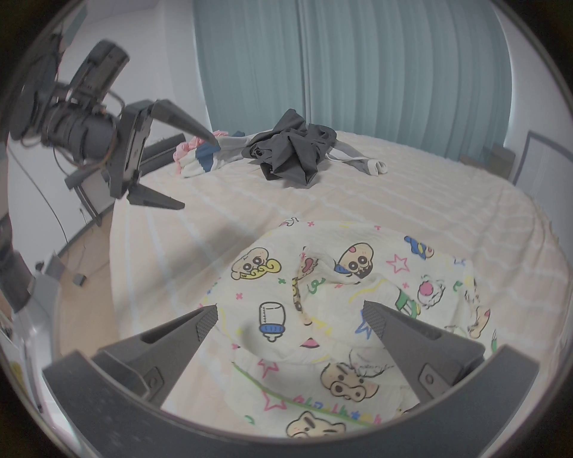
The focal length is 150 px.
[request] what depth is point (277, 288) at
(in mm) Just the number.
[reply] 138
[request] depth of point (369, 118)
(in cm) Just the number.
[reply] 101.1
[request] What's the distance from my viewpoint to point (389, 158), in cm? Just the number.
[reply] 54.8
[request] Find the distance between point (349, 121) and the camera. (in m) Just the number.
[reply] 1.113
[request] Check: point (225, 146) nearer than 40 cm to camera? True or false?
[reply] false
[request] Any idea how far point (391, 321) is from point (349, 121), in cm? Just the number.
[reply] 151.9
